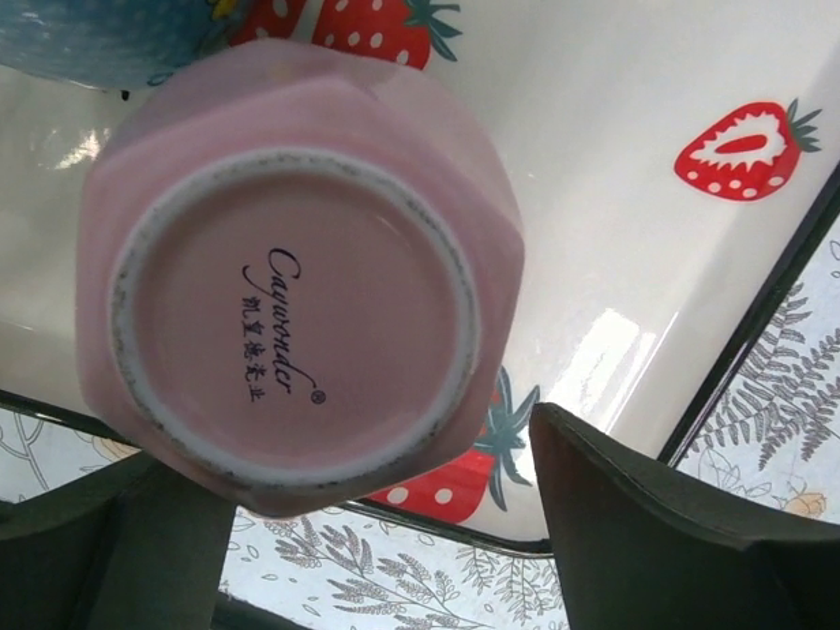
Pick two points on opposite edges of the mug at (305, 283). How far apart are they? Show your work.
True size ≈ 6.1 cm
Opposite edges: (80, 233), (507, 329)
Apparent size = √((507 − 80)² + (329 − 233)²) = 438 px
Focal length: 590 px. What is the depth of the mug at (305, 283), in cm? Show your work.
Depth = focal length × true size / apparent size = 590 × 6.1 / 438 = 8.2 cm
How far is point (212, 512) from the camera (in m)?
0.119
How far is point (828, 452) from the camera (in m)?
0.237
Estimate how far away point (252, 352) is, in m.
0.084
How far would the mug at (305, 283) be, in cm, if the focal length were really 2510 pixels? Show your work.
Depth = focal length × true size / apparent size = 2510 × 6.1 / 438 = 35.0 cm
